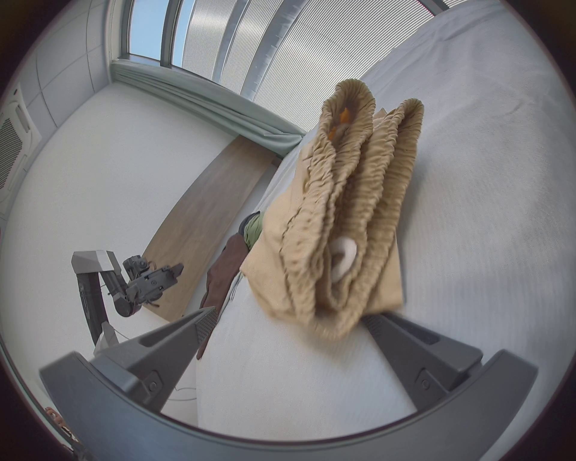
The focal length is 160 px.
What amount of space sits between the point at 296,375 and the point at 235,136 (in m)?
1.571

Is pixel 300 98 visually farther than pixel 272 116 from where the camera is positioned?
No

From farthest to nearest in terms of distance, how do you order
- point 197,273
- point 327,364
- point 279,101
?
point 279,101, point 197,273, point 327,364

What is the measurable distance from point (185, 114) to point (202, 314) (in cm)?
177.2

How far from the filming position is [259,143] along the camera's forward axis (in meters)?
1.158

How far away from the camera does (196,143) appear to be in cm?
107.4

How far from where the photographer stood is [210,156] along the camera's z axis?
1.099 metres

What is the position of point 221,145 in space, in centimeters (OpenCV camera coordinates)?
(-55.7, -73.1, 116.8)

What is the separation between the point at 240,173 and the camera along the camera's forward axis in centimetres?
114.1

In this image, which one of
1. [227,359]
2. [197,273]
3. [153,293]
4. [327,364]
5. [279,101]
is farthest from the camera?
[279,101]

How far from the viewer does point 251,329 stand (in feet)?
0.629

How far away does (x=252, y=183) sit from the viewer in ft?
3.808

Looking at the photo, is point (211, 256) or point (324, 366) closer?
point (324, 366)

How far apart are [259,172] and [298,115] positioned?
0.544 m

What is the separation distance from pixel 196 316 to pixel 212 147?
1.414 m

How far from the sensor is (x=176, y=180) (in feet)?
3.100

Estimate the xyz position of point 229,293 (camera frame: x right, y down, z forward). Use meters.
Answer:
(-0.154, 0.166, 0.387)

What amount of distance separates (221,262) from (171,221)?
65.0 cm

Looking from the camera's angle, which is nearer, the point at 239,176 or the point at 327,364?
the point at 327,364

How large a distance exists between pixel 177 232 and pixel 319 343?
1.040 metres

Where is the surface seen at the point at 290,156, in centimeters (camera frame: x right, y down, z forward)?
(2.2, -52.2, 101.9)

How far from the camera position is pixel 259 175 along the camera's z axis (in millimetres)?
1205

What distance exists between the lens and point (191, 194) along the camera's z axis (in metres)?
0.946
